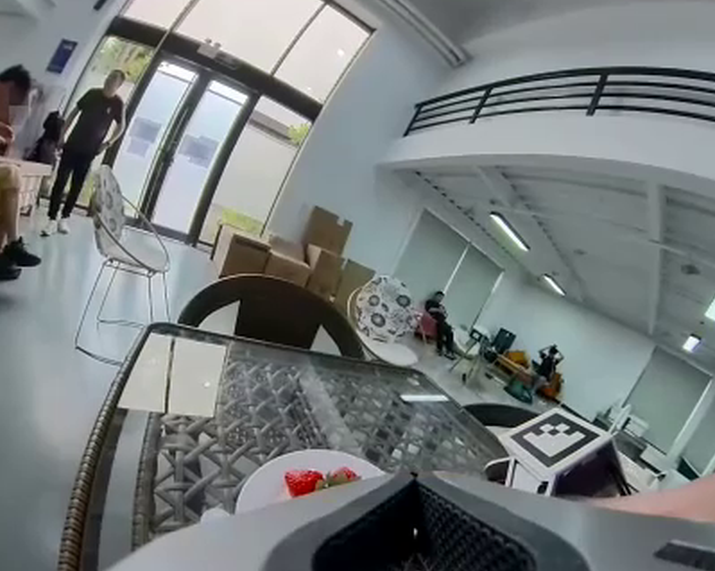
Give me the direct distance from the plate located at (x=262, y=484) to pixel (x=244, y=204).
About 147.3 in
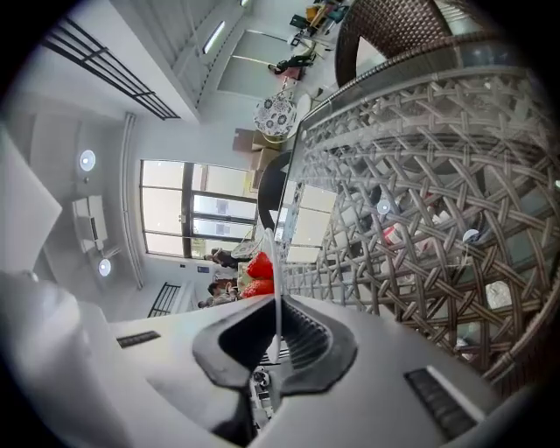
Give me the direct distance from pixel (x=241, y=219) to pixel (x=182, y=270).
About 100.4 in
